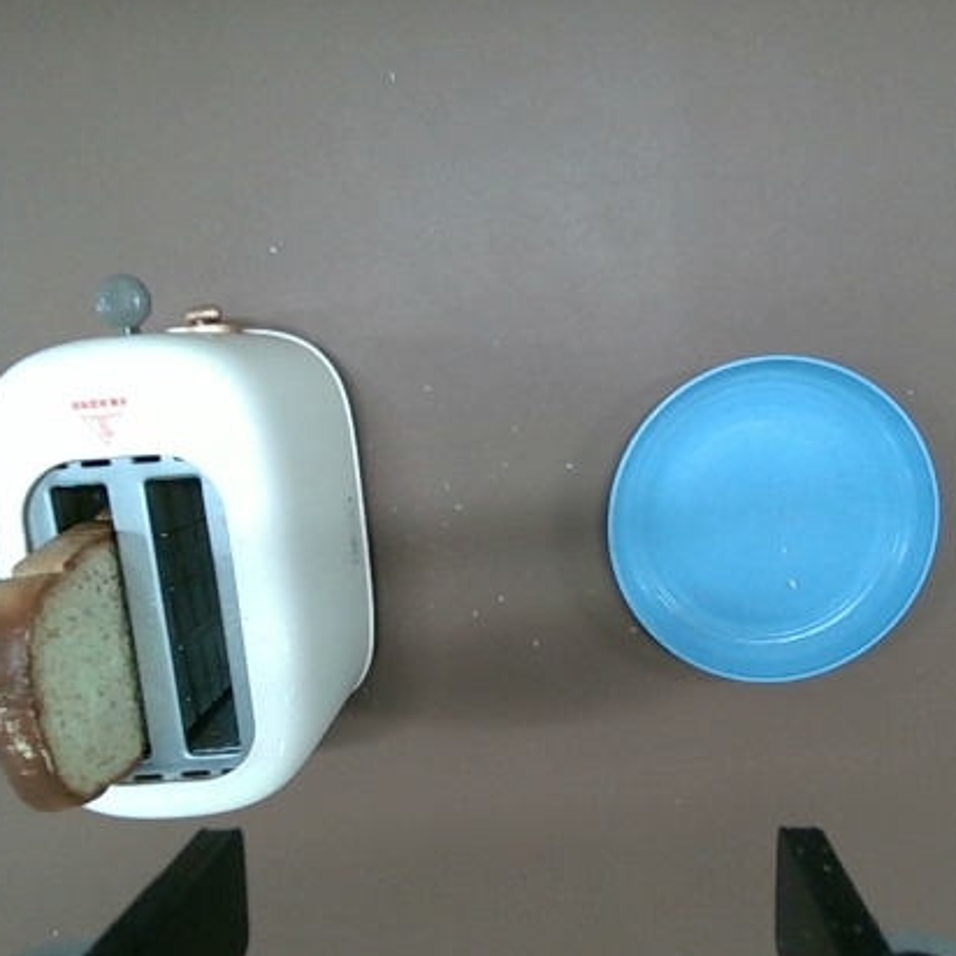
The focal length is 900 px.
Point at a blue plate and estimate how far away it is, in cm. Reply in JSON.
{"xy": [773, 516], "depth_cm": 55.3}
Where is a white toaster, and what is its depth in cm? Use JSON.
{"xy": [298, 497], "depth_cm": 42.4}
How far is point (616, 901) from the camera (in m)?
0.603
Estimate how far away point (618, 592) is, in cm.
56.6
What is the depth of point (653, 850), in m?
0.597
